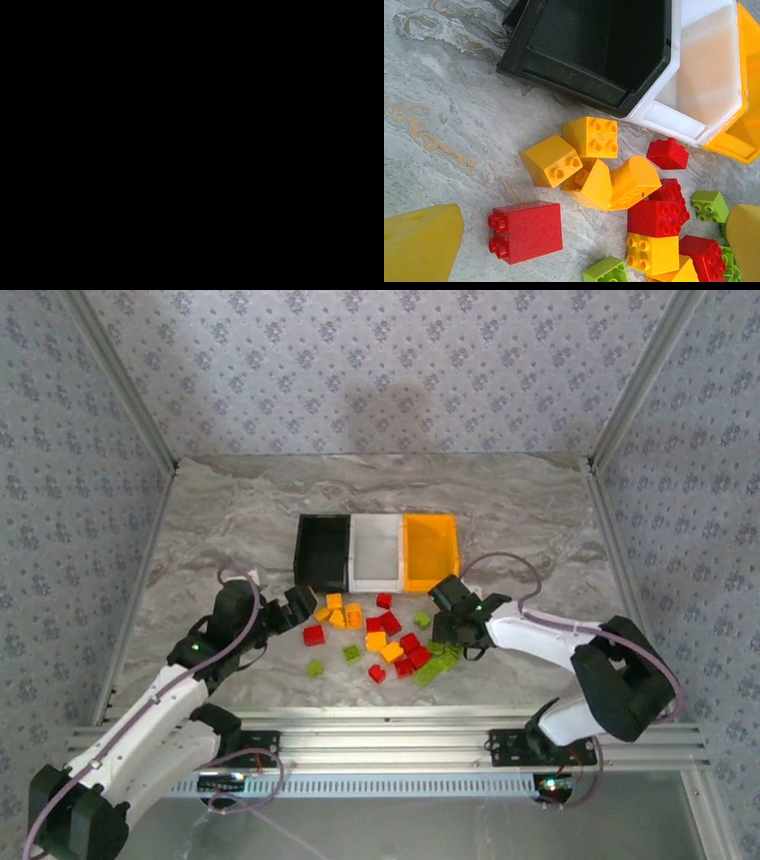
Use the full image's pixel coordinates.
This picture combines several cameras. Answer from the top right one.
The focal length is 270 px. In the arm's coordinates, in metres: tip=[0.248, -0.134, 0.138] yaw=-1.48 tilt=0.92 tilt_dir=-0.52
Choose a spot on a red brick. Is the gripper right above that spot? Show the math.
Red brick: at (525, 231)
Where the gripper would land: (488, 204)
Error right in the picture ~ 0.016 m
Error up in the picture ~ -0.015 m
Picture right, in the arm's axes = (cos(yaw), sin(yaw)) = (cos(-1.48), sin(-1.48)) = (0.091, -0.996)
Picture up, in the arm's axes = (-sin(yaw), cos(yaw)) = (0.996, 0.091)
Move = error right * picture right + error up * picture up = 0.016 * (0.091, -0.996) + (-0.015) * (0.996, 0.091) = (-0.013, -0.017) m
Goal = tip + move = (0.248, -0.134) + (-0.013, -0.017) = (0.235, -0.151) m
Distance to move = sqrt((-0.013)**2 + (-0.017)**2) = 0.021 m
Lined up (within 0.02 m)? 0.021 >= 0.02, so no
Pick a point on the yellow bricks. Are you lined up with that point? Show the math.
Yellow bricks: at (598, 184)
Where the gripper would land: (488, 204)
Error right in the picture ~ 0.075 m
Error up in the picture ~ 0.015 m
Picture right, in the arm's axes = (cos(yaw), sin(yaw)) = (cos(-1.48), sin(-1.48)) = (0.091, -0.996)
Picture up, in the arm's axes = (-sin(yaw), cos(yaw)) = (0.996, 0.091)
Move = error right * picture right + error up * picture up = 0.075 * (0.091, -0.996) + 0.015 * (0.996, 0.091) = (0.022, -0.073) m
Goal = tip + move = (0.248, -0.134) + (0.022, -0.073) = (0.270, -0.207) m
Distance to move = sqrt(0.022**2 + (-0.073)**2) = 0.076 m
Lined up (within 0.02 m)? 0.076 >= 0.02, so no
